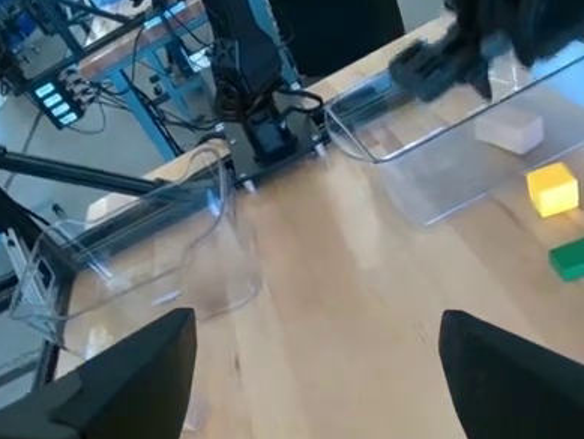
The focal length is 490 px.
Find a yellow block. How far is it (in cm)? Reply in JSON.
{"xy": [553, 185], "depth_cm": 40.8}
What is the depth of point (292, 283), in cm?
49.9
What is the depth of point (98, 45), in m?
1.749
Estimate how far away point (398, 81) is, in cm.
41.5
